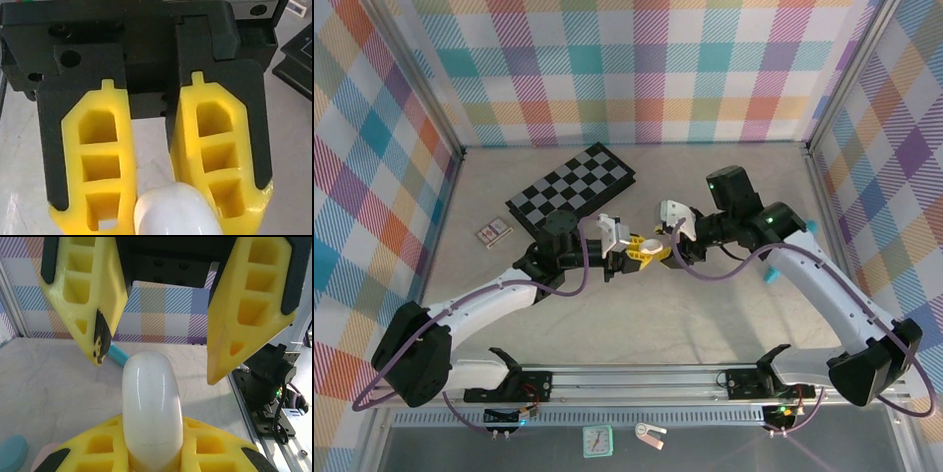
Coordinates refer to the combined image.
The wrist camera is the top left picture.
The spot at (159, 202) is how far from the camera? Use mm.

Around 98 mm.

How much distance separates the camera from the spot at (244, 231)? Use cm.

That's 11.3 cm.

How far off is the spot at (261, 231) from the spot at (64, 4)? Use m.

Somewhere around 0.319 m.

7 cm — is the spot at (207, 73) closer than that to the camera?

no

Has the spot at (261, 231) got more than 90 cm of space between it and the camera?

no

